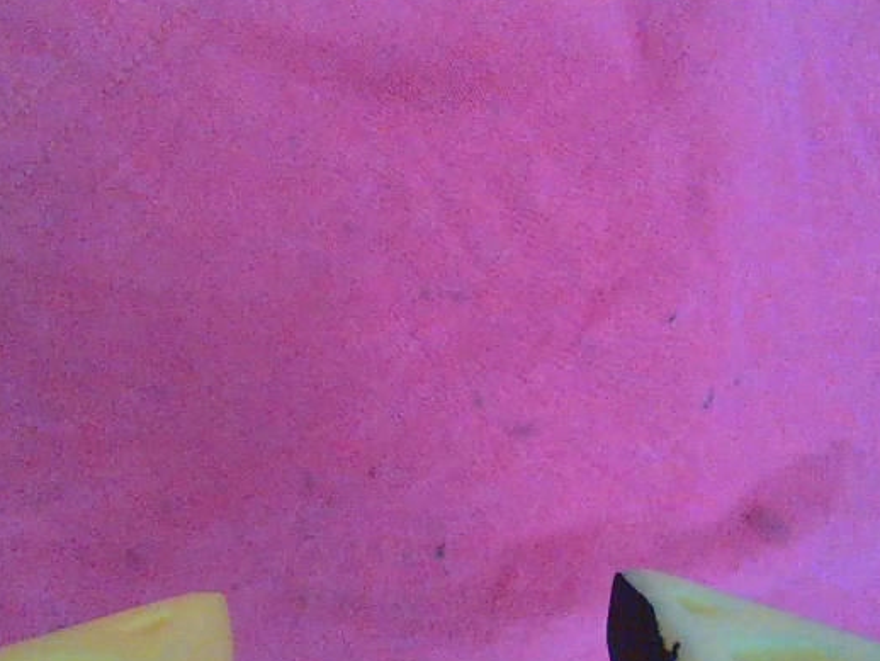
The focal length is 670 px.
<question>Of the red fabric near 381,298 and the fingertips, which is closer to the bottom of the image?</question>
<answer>the fingertips</answer>
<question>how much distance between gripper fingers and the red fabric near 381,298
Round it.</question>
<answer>0.06 m</answer>
